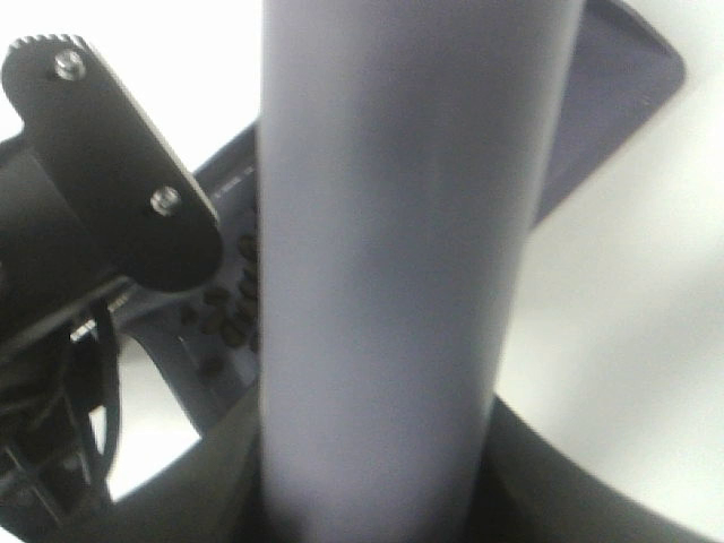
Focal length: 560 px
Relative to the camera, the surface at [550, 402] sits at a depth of 216 millimeters.
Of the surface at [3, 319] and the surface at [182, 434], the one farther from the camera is the surface at [182, 434].
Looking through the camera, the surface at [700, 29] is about 208 millimeters away.
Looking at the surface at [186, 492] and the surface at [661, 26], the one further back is the surface at [661, 26].
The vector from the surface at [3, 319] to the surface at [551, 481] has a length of 127 millimeters.
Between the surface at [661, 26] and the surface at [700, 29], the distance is 13 millimeters.
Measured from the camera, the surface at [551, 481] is 74 millimeters away.
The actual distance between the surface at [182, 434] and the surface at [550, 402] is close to 161 millimeters.
